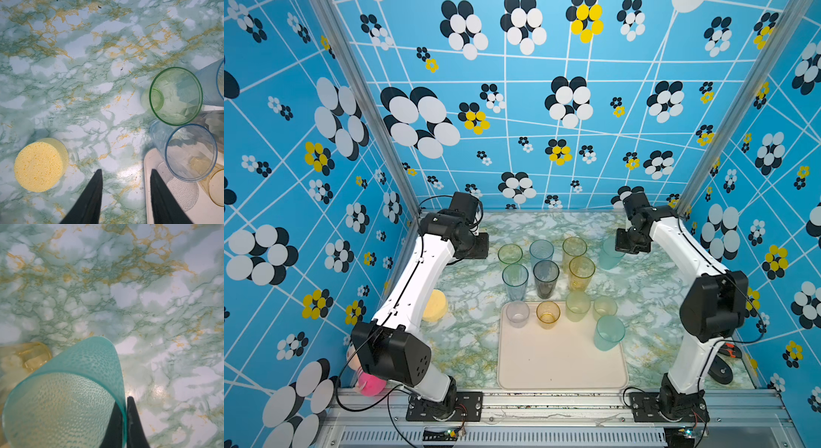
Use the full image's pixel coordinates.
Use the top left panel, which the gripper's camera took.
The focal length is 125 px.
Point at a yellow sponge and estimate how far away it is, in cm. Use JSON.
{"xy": [40, 164], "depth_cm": 27.4}
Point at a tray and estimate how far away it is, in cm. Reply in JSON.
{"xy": [214, 215], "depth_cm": 33.8}
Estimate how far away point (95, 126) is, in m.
0.318
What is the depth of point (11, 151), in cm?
30.3
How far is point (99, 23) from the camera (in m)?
0.318
